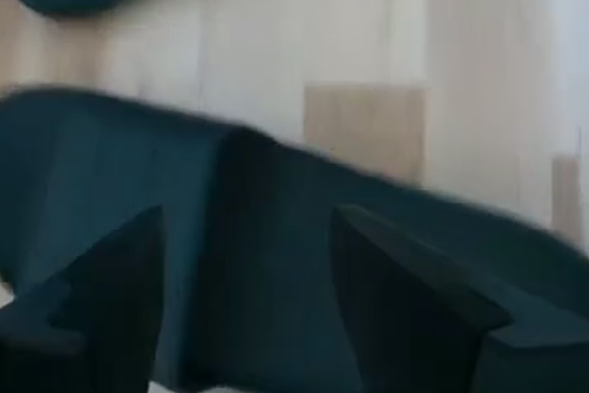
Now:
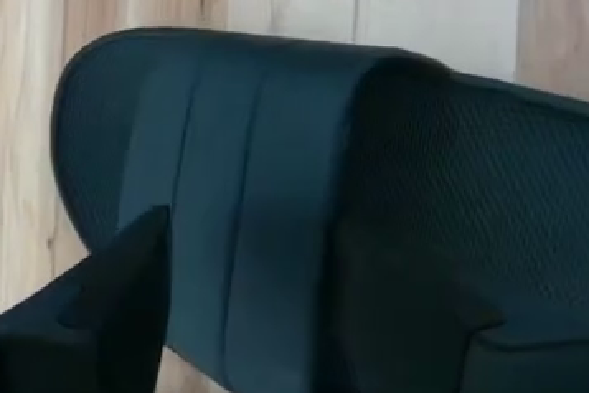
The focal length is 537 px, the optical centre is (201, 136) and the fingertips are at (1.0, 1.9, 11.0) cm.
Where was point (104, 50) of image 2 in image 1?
[17, 104]
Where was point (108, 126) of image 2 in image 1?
[19, 166]
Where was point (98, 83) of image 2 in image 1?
[11, 130]
